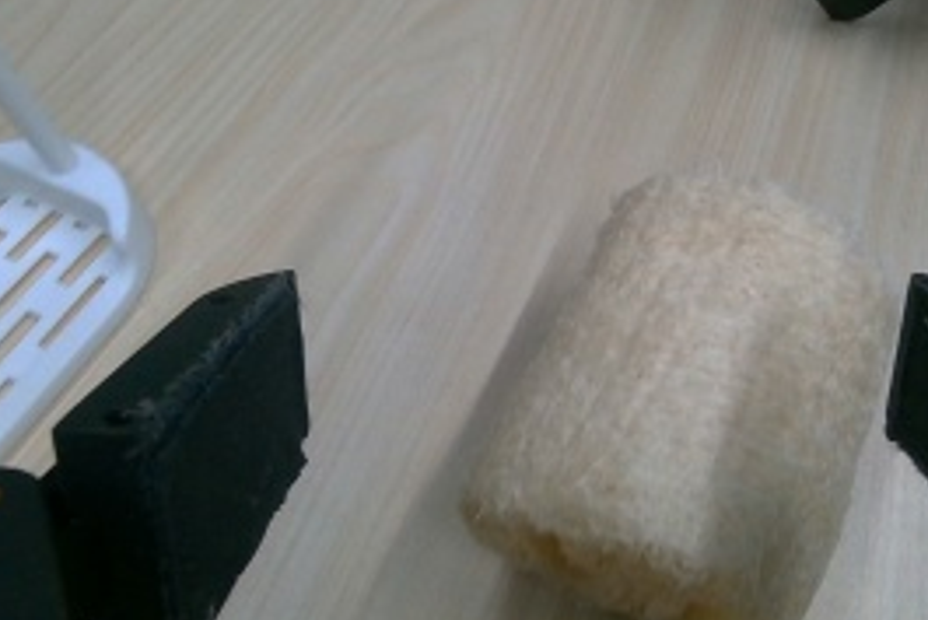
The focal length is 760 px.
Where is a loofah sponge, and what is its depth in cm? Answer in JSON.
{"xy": [691, 408], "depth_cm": 11.9}
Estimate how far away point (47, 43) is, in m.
0.247
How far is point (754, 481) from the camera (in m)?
0.115
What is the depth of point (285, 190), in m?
0.216
